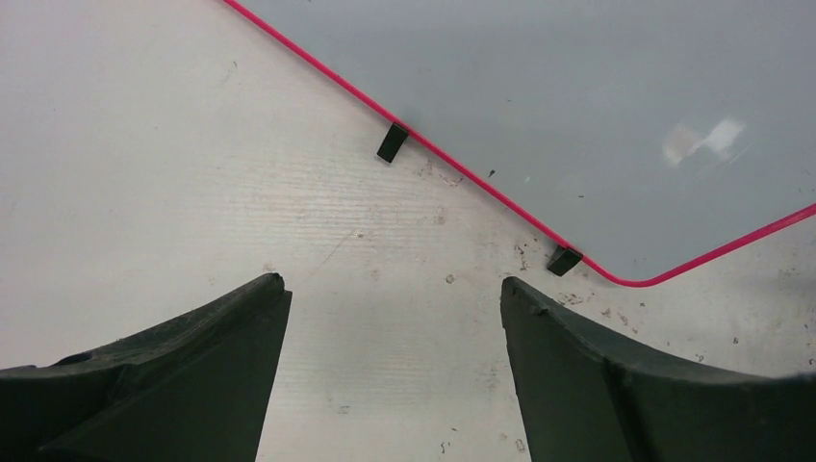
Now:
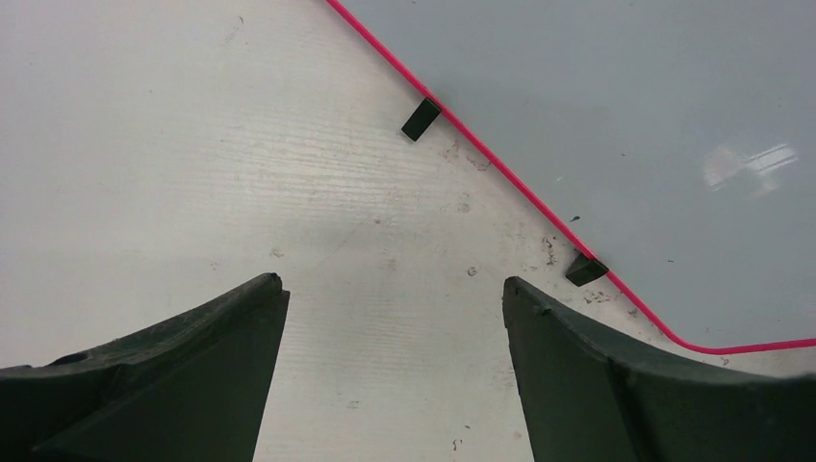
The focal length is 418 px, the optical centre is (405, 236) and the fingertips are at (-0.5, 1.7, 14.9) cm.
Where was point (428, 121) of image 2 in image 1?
[398, 142]
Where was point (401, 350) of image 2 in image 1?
[387, 355]
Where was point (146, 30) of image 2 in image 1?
[152, 76]
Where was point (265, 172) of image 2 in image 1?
[257, 195]
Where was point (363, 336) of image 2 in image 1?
[350, 343]
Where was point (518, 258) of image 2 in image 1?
[492, 265]
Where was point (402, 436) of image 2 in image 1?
[391, 440]
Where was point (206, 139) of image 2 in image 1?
[204, 167]
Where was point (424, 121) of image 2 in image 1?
[395, 143]
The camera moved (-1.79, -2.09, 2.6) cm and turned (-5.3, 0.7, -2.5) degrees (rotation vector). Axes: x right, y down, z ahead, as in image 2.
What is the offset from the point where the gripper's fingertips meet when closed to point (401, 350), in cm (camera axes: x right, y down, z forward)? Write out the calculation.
Match in image 1: (387, 355)
Lens distortion: small
With the camera's turn undone = (387, 355) rotated by (5.3, -0.7, 2.5) degrees = (378, 313)
Shift in y = 313 - 350 = -37 px
Pixels from centre = 313 - 236 = 77 px
Depth = (focal length * move down - pixels from centre * move ahead) / shift = (418 * (-2.09) - 77 * 2.6) / (-37) = (-873.62 - 200.2) / (-37) = -1073.82 / (-37) = 29.0 cm
Right of the camera = (x - centre x) * depth / focal length = (401 - 405) * 29.0 / 418 = -0.3 cm
Down from the camera = (y - centre y) * depth / focal length = (350 - 236) * 29.0 / 418 = 7.9 cm
Offset = (right, down, depth) - fingertips = (-0.3, 7.9, 29.0) - (-0.5, 1.7, 14.9) = (0.2, 6.2, 14.1) cm
If I closed now, would that point be between the fingertips? no
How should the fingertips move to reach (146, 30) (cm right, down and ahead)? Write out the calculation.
Match in image 1: (152, 76)
Lens distortion: small, but the point shifts too little to triangulate reliably
Estimated depth ~ 26.0 cm
Right of the camera ~ -16.4 cm
Down from the camera ~ -13.0 cm
Offset = (right, down, depth) - fingertips = (-16.4, -13.0, 26.0) - (-0.5, 1.7, 14.9) = (-15.9, -14.7, 11.1) cm
If I closed now, would that point be between the fingertips? no
